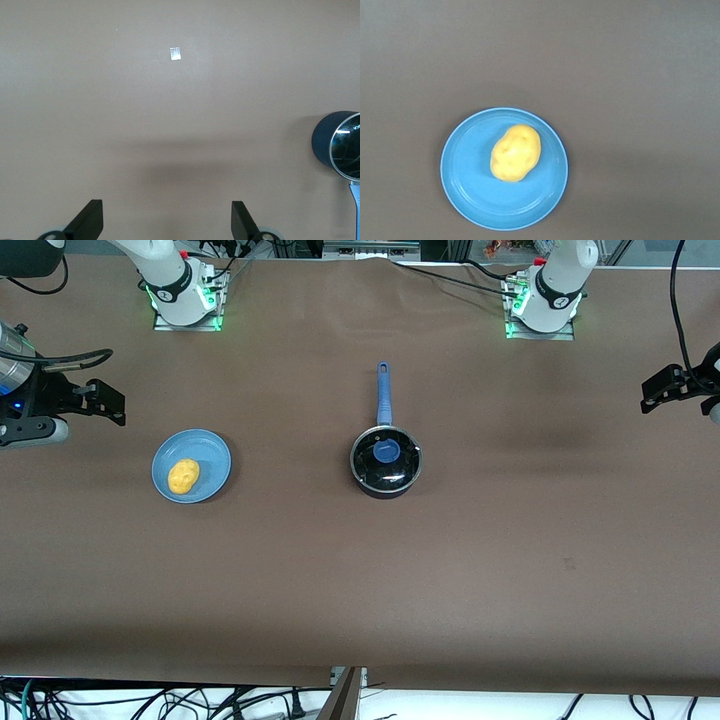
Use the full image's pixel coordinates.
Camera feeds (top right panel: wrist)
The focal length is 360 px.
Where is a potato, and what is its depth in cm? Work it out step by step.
Position in the image: (516, 151)
Edge pixels: (496, 177), (536, 130)
Apparent size = sqrt((536 - 496)^2 + (177 - 130)^2) = 62 px
True size: about 9.2 cm
Depth = focal length * true size / apparent size = 360 * 9.2 / 62 = 53.4 cm
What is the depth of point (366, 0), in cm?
54.5
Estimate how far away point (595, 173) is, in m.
0.578
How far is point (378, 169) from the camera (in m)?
0.589
